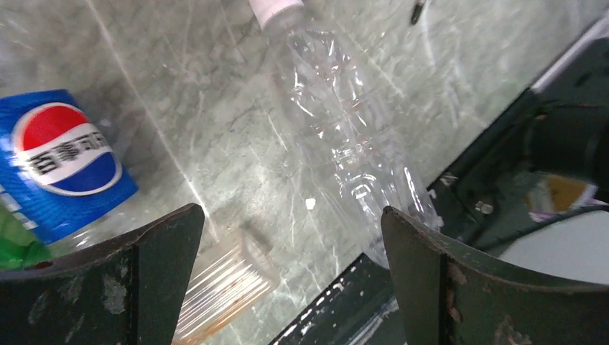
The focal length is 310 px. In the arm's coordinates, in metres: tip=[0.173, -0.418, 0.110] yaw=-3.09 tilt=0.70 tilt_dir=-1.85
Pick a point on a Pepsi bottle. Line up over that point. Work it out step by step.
Pepsi bottle: pixel (64, 162)
Where the gripper would land: (263, 168)
Gap right in the picture: about -0.113 m
Gap up in the picture: about 0.020 m
Picture right, in the arm's axes = (cos(yaw), sin(yaw)) = (cos(-3.09), sin(-3.09)) = (-0.999, -0.052)
Picture up, in the arm's axes = (-sin(yaw), cos(yaw)) = (0.052, -0.999)
Move = gap right * picture right + gap up * picture up = -0.113 * (-0.999, -0.052) + 0.020 * (0.052, -0.999) = (0.114, -0.014) m
Target = tip + move = (0.173, -0.418) + (0.114, -0.014) = (0.287, -0.432) m
Distance to move = sqrt(0.114^2 + (-0.014)^2) = 0.115 m
Lined up before the move (within 0.02 m)? 0.115 >= 0.02, so no
